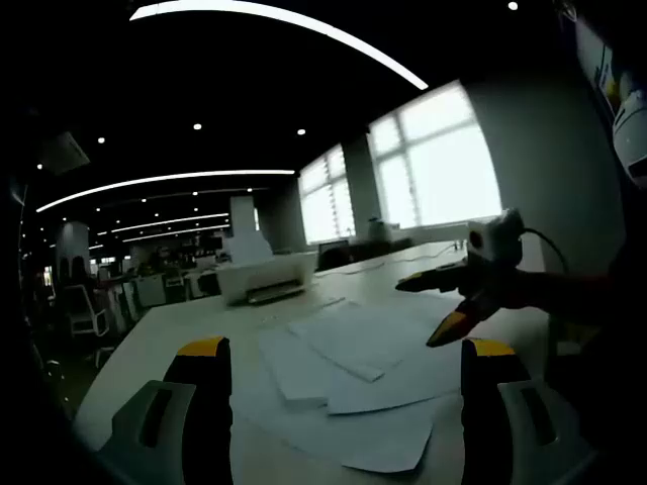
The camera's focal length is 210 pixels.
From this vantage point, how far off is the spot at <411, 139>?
102.5 inches.
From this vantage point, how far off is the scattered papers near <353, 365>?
11.2 inches.
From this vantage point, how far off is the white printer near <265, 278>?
32.7 inches.
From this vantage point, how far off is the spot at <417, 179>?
104.2 inches.
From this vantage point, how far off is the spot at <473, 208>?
82.2 inches.
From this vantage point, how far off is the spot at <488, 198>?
75.7 inches.
